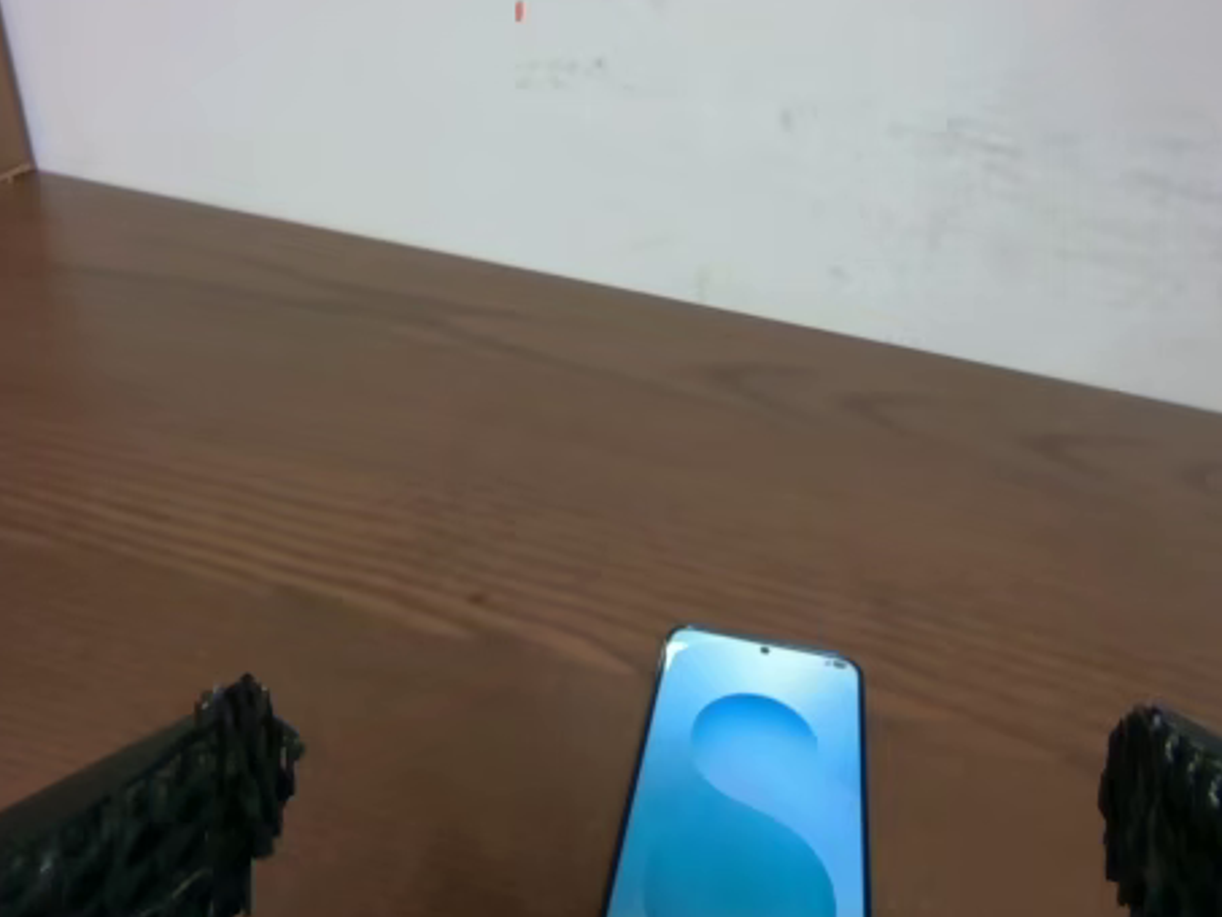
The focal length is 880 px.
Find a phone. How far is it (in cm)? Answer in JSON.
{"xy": [745, 821], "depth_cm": 26.9}
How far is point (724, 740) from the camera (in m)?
0.294
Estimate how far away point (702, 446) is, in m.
0.471
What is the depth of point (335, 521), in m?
0.370
